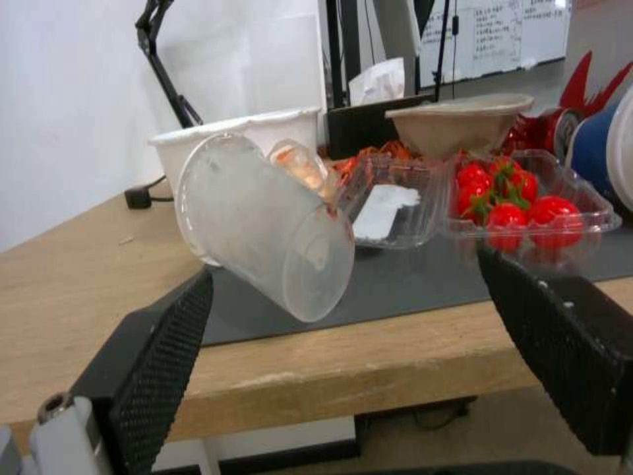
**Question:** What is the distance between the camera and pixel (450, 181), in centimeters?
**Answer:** The camera is 30.7 cm from pixel (450, 181).

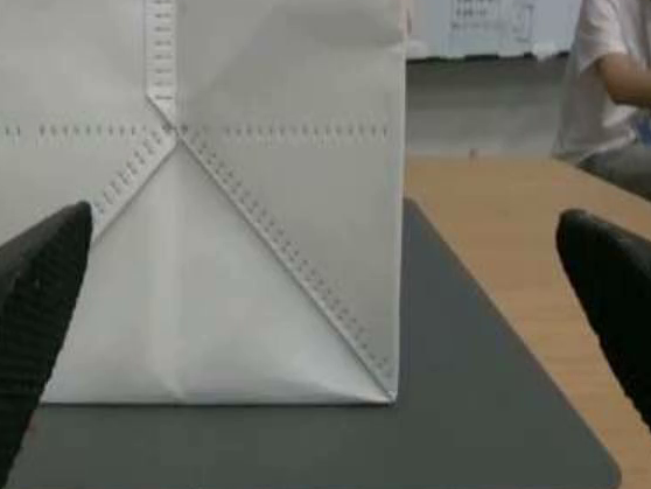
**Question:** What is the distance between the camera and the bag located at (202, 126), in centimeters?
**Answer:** The camera is 23.5 cm from the bag located at (202, 126).

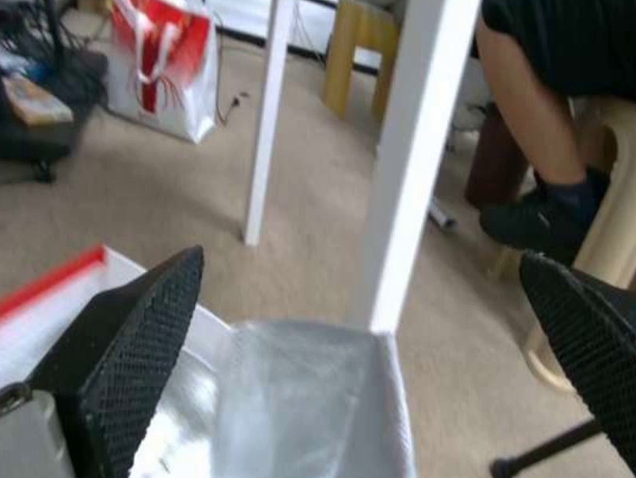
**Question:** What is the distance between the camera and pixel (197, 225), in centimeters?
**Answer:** The camera is 88.9 cm from pixel (197, 225).

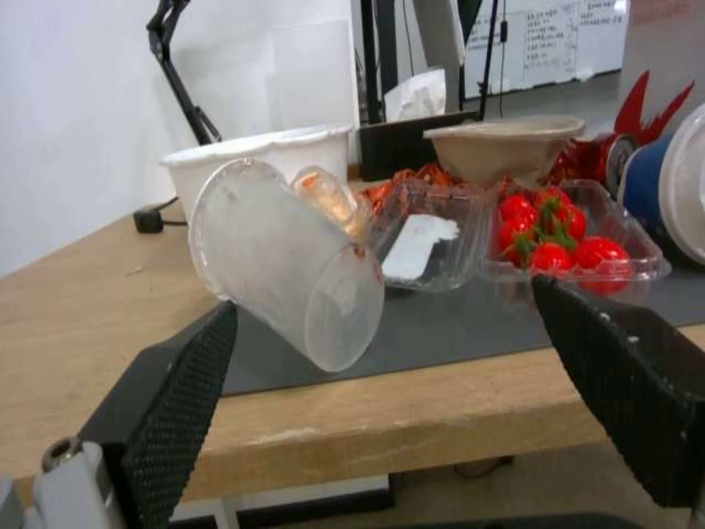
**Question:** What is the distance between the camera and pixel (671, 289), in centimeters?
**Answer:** The camera is 23.0 cm from pixel (671, 289).

